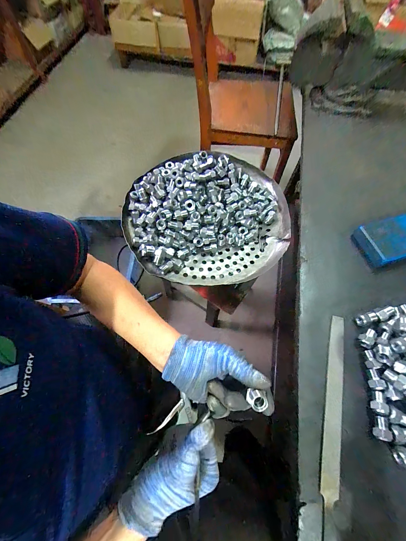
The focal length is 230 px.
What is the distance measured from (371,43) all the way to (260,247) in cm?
60.5

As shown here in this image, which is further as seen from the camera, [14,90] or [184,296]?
[14,90]

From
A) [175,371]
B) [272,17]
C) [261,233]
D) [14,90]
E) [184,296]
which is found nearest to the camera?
[175,371]

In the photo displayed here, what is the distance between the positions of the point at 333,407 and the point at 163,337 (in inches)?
10.97

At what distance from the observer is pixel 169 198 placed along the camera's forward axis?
0.493m

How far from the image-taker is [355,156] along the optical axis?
2.576ft

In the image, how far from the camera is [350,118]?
71.0cm

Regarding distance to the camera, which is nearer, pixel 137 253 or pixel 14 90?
pixel 137 253

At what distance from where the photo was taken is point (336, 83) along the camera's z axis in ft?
2.185

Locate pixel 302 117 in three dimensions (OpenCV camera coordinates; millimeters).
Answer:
(335, -513, 758)

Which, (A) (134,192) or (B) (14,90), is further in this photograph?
(B) (14,90)

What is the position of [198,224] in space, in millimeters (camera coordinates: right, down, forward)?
(-9, -101, 496)

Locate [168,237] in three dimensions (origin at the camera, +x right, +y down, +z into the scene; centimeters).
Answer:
(-7.3, -7.0, 48.0)

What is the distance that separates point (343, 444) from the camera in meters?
0.334

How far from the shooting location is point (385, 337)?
37.8 centimetres

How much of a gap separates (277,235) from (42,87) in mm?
1795

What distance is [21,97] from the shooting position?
141.2cm

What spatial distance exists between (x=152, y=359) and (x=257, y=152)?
128.7cm

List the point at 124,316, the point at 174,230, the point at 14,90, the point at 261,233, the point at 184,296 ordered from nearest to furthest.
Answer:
1. the point at 124,316
2. the point at 174,230
3. the point at 261,233
4. the point at 184,296
5. the point at 14,90

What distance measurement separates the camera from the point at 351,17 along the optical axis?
1.792 feet

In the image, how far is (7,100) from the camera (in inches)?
55.42

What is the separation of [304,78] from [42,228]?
855 millimetres

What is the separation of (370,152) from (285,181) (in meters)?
0.319
